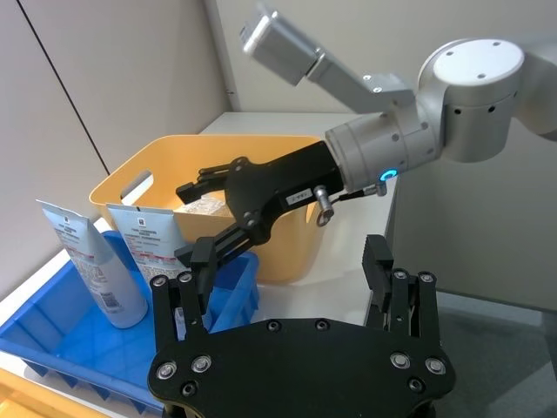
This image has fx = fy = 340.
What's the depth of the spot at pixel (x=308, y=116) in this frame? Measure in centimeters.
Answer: 91 cm
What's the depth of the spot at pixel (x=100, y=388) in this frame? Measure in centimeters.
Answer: 34 cm
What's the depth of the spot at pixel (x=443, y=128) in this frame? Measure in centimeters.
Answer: 27 cm
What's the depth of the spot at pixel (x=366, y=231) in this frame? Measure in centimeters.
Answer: 51 cm
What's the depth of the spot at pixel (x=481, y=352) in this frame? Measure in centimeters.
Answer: 108 cm
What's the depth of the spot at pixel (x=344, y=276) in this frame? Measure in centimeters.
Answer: 45 cm
